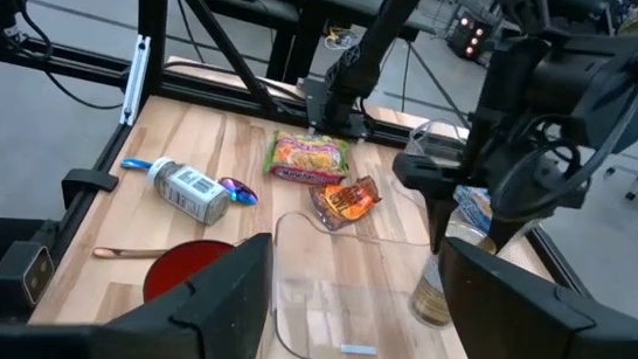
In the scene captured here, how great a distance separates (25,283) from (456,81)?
14.736 feet

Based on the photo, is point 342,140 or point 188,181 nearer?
point 188,181

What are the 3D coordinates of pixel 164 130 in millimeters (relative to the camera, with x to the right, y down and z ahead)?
(-258, -82, 636)

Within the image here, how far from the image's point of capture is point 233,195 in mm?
556

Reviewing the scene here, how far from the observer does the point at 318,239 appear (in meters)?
0.553

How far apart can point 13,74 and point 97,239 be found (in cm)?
218.4

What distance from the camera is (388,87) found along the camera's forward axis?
11.536 ft

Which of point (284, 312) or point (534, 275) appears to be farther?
point (284, 312)

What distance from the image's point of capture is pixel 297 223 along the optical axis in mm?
564

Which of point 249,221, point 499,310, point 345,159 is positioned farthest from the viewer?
point 345,159

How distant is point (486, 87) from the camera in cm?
34.0

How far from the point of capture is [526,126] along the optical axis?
320mm

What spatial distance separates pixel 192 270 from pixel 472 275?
0.360 metres

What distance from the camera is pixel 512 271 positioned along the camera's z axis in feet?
0.264

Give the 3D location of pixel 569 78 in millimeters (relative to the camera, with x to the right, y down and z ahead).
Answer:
(181, -72, 271)

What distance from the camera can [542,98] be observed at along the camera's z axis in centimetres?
29.1

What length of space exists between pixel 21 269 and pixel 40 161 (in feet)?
5.238
